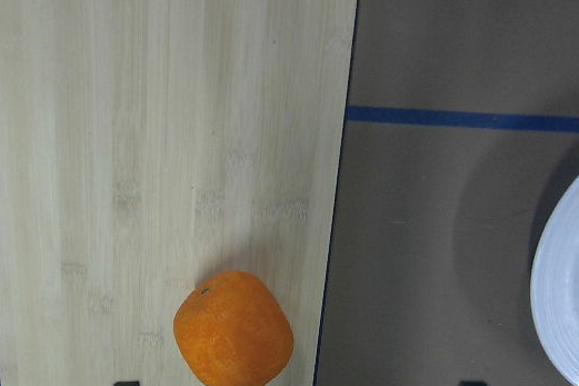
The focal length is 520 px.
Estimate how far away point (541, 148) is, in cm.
34.0
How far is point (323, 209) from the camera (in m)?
0.35
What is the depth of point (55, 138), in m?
0.34
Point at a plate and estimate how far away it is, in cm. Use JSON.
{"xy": [566, 265], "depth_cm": 33.4}
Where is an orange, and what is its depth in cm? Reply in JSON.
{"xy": [232, 328], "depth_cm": 30.3}
